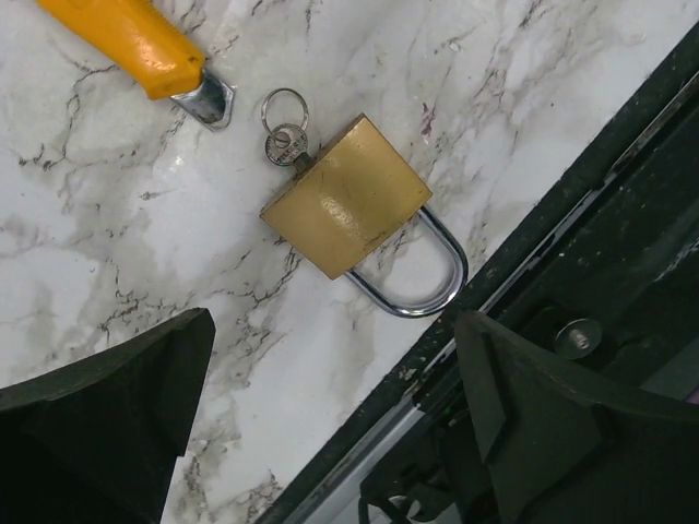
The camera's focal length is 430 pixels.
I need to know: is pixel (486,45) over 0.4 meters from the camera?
No.
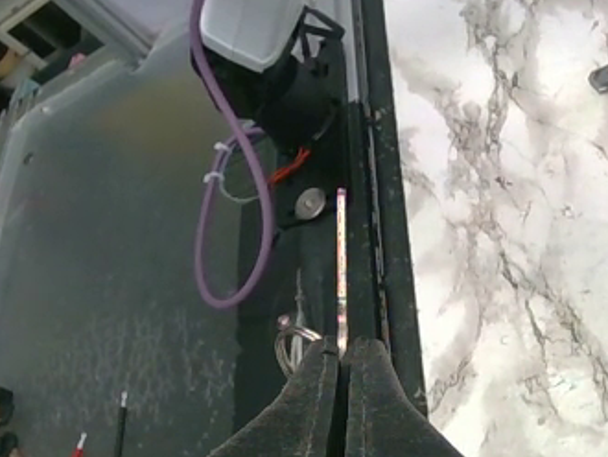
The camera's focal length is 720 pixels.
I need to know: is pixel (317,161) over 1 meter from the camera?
No.
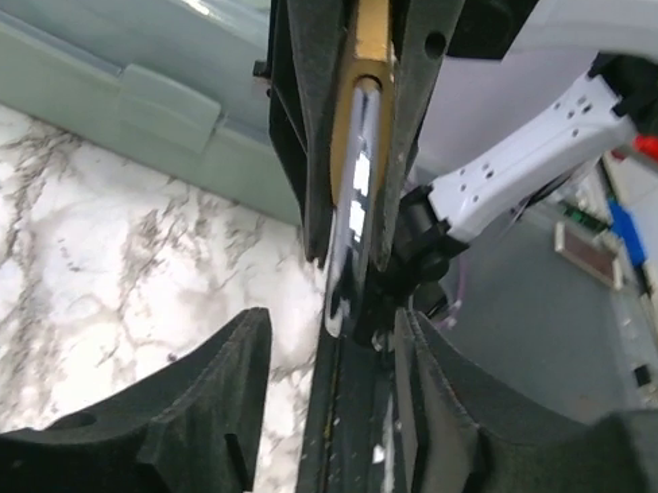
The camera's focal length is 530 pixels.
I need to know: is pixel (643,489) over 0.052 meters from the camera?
No.
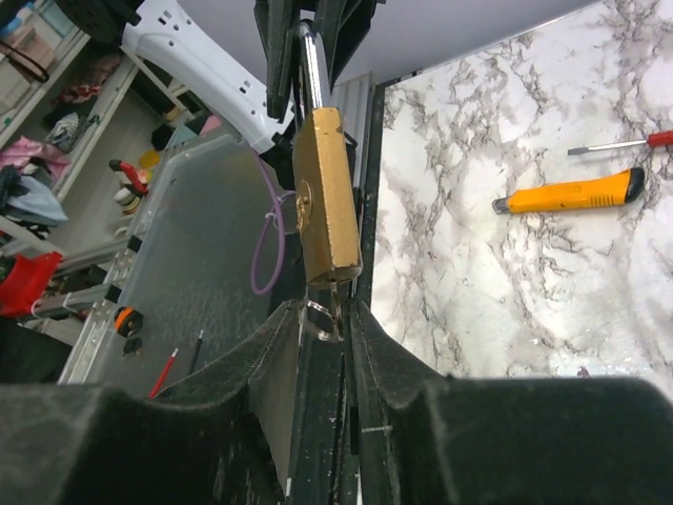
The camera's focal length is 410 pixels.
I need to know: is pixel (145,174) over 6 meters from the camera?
No.
